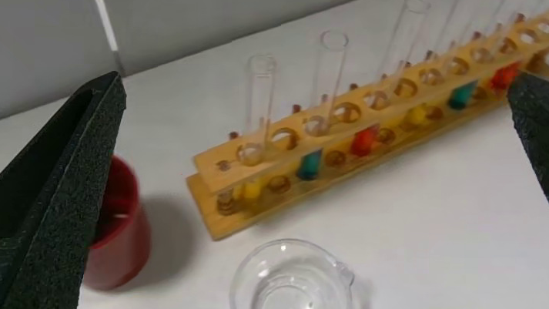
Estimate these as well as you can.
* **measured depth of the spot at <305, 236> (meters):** 0.444
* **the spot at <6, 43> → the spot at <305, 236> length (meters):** 0.325
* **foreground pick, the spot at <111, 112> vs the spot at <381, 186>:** spot at <111, 112>
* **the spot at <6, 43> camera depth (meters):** 0.450
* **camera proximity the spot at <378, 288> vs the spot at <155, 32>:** spot at <378, 288>
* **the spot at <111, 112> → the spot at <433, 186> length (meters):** 0.408
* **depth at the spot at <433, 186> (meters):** 0.473
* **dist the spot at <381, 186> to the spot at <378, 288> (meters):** 0.097
